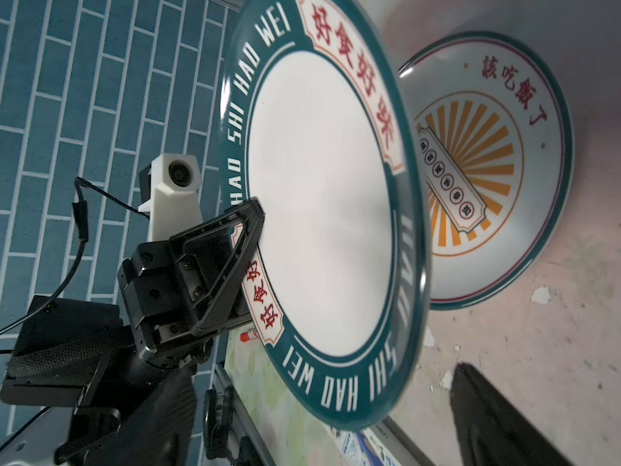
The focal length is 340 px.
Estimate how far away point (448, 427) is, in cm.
25.2
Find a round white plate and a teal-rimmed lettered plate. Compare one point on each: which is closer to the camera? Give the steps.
Round white plate: pixel (483, 96), depth ≈ 26.1 cm
Teal-rimmed lettered plate: pixel (317, 145), depth ≈ 15.2 cm
Compare the depths: 15.2 < 26.1
Answer: teal-rimmed lettered plate
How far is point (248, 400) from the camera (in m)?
0.569
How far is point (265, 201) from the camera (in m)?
0.197
